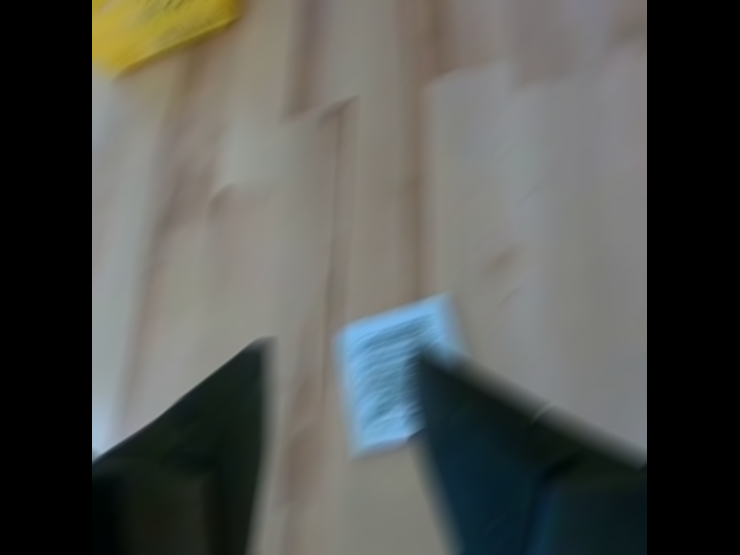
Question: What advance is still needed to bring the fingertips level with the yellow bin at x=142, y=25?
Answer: Approximately 0.313 m

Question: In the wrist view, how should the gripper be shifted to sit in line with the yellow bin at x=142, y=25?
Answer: 0.126 m to the left and 0.109 m up

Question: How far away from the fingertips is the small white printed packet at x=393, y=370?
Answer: Approximately 0.114 m

